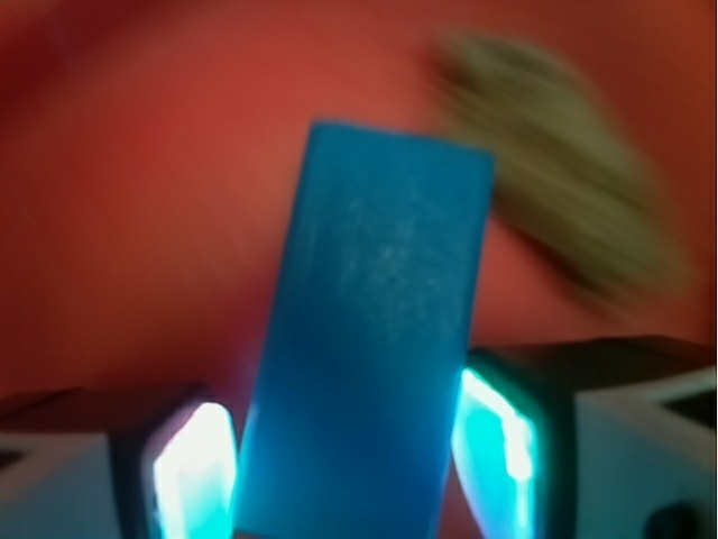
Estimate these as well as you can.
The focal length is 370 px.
the surface at (598,47) camera range: 86 millimeters
the surface at (536,227) z-depth: 85 millimeters
distance camera to the surface at (563,268): 86 millimeters
distance camera to the surface at (228,279): 78 millimeters
the surface at (553,73) depth estimate: 85 millimeters
the surface at (114,151) distance from viewpoint: 75 millimeters
depth of the surface at (121,153): 75 millimeters
d(the surface at (121,153), the surface at (598,47)): 116 millimeters
